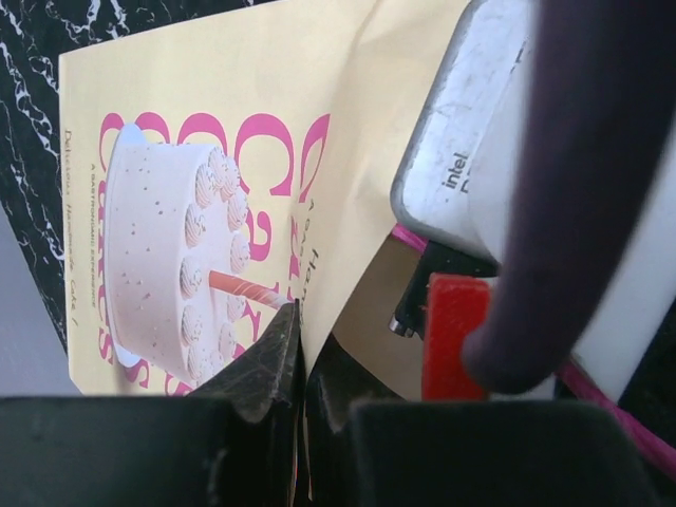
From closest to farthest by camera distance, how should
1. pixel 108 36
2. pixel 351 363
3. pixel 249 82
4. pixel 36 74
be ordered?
pixel 351 363, pixel 249 82, pixel 108 36, pixel 36 74

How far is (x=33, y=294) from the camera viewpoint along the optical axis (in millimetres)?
490

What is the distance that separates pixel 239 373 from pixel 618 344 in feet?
0.209

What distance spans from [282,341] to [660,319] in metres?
0.071

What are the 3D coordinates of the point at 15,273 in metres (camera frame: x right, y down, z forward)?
(-0.370, 0.022, 0.497)

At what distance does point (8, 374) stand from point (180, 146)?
416 mm

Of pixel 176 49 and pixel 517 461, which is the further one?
pixel 176 49

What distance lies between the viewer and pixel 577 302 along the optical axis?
69 mm

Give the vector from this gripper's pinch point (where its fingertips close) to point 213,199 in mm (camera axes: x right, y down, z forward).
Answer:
(-40, -43, 37)

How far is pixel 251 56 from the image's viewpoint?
0.551ft

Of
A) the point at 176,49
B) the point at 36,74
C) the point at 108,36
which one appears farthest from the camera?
the point at 36,74

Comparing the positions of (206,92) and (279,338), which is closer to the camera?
(279,338)

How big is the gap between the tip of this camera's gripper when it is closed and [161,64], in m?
0.138

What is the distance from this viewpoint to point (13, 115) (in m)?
0.467

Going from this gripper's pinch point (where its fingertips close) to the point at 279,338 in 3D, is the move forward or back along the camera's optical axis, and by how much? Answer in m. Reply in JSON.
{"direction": "back", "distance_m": 0.040}

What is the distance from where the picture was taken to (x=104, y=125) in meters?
0.231

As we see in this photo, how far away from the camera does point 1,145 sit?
48.4 centimetres

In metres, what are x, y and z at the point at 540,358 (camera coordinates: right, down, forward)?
(0.030, 0.016, 0.070)

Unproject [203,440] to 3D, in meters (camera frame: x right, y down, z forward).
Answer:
(-0.010, 0.014, 0.034)

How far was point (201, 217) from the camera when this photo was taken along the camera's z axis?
0.620ft

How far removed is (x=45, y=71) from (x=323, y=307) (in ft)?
1.544

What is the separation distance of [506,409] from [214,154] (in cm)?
17.2

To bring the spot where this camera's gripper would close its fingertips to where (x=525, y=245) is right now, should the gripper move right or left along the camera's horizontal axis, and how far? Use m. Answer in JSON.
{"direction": "right", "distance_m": 0.039}

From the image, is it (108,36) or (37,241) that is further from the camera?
(37,241)

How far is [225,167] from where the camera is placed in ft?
0.599

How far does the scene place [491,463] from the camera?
0.031 meters
